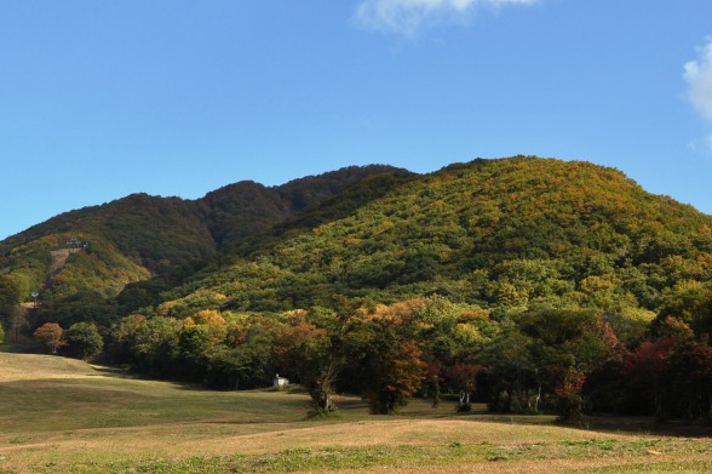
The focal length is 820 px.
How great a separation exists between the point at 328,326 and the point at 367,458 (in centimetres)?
4394

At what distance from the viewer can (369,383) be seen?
76.2m

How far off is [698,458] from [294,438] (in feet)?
75.9

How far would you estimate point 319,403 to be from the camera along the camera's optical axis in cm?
7535

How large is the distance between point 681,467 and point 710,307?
59275 mm

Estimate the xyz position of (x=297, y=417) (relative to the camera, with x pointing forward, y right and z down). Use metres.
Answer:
(75.87, -5.56, 16.98)

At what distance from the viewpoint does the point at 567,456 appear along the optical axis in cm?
3128

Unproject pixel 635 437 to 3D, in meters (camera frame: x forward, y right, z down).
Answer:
(46.07, 15.33, 11.09)

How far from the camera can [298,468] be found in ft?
98.8

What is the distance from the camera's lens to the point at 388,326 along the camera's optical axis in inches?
2942

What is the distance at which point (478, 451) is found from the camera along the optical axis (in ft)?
112

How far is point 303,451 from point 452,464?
9.34 meters

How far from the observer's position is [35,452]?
40221 millimetres

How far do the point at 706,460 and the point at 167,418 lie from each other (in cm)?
5524

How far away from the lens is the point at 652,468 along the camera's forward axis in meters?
24.7

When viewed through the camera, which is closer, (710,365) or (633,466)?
(633,466)

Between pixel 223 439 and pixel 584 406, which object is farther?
pixel 584 406

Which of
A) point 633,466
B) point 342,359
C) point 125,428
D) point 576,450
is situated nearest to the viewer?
point 633,466

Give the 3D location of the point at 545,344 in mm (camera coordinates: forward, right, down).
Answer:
(80624, 18243, 10555)

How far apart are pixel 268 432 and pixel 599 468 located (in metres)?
30.4

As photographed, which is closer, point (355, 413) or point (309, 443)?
point (309, 443)

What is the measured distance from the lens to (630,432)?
58109 mm

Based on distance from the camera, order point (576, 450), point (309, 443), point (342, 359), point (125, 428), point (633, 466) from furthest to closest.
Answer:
1. point (342, 359)
2. point (125, 428)
3. point (309, 443)
4. point (576, 450)
5. point (633, 466)
